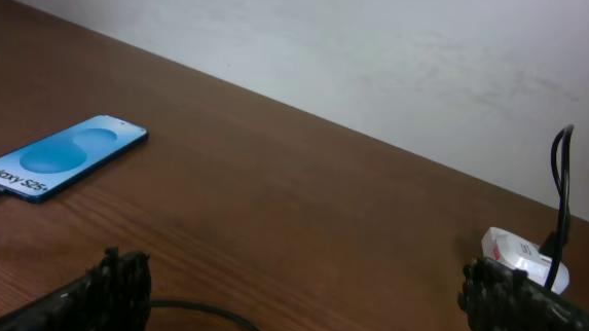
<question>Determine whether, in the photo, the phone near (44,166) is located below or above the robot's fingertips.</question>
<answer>above</answer>
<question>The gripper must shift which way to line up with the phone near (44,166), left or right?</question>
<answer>left</answer>
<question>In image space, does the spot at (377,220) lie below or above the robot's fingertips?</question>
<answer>above</answer>
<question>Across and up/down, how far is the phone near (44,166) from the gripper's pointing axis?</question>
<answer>left 0.269 m, down 0.082 m</answer>
